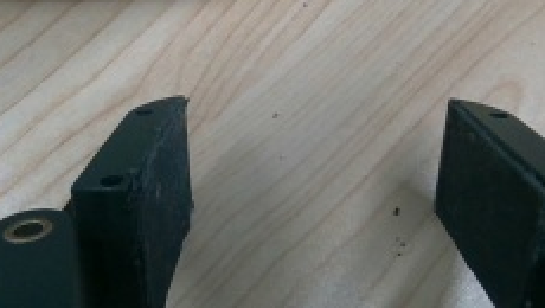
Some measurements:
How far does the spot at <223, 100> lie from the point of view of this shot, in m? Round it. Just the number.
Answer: 0.12
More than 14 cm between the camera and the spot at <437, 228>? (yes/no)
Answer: no
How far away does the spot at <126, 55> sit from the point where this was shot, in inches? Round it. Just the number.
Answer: 5
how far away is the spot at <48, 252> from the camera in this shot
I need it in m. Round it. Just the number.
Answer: 0.06
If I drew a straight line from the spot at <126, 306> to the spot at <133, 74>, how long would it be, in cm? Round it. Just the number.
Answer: 6
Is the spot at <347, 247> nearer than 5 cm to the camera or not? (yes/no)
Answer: no
